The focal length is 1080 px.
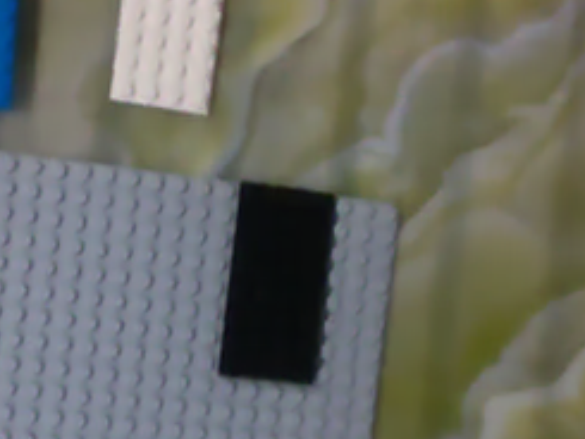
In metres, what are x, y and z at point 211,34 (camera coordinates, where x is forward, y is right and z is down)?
(0.353, -0.026, -0.060)

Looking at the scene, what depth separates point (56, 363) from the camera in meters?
0.34

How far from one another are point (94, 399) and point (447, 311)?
0.407 feet

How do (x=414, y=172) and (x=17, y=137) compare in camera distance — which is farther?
(x=414, y=172)

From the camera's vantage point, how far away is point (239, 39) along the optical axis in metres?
0.36

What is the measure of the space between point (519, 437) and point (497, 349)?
1.24 inches

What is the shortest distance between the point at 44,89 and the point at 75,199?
0.04 meters

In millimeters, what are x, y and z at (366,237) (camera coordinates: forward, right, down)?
(366, 24, 6)

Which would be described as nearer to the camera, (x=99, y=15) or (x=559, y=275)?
(x=99, y=15)

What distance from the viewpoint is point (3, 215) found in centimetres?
33.3

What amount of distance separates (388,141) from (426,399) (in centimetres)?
8.8

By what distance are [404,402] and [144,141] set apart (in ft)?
0.41

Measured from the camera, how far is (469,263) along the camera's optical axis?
14.95 inches

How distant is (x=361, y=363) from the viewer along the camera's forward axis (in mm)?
366

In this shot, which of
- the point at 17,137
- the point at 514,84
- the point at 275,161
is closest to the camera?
the point at 17,137

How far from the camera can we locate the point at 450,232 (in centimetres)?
37.8

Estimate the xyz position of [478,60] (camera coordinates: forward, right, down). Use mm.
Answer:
(382, 62, -53)

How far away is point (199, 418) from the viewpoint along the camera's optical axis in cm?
35.1

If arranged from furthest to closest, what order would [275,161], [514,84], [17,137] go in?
[514,84], [275,161], [17,137]

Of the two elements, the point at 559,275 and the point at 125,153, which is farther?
the point at 559,275

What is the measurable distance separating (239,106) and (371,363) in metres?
0.10

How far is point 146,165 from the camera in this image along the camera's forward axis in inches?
13.77

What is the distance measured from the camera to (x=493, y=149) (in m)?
0.38
